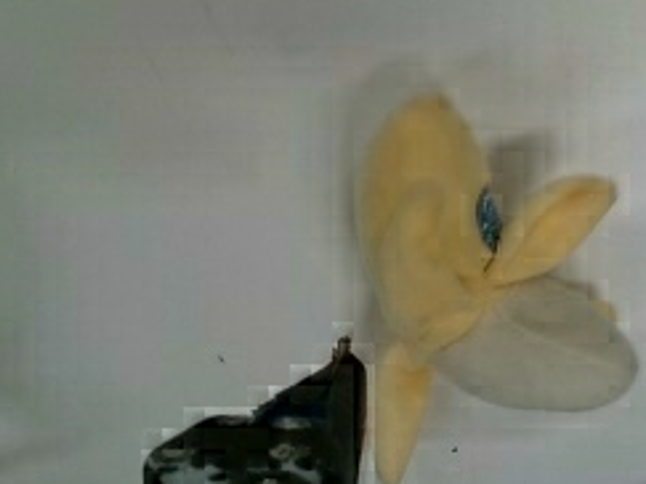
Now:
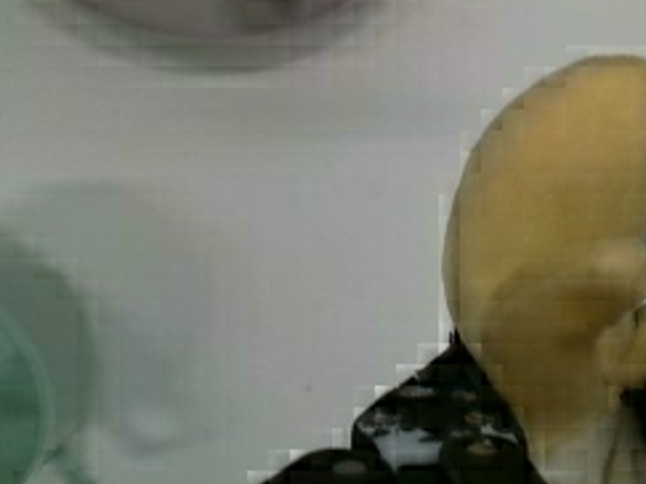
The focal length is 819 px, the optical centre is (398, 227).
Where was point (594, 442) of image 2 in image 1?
moved
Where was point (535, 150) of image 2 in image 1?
moved
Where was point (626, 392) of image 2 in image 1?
moved
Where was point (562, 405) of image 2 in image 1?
moved
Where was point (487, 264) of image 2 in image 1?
moved
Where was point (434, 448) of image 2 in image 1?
on the gripper
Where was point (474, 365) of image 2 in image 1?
on the gripper
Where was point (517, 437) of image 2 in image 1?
on the gripper
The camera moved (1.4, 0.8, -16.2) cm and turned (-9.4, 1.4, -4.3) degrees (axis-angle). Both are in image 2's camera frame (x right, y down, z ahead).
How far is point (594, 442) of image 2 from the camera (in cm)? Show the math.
Match in image 1: it moved, so can't triangulate
Depth by eye ~ 15.1 cm
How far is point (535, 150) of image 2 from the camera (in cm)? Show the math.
Match in image 1: it moved, so can't triangulate
Depth by eye ~ 15.1 cm
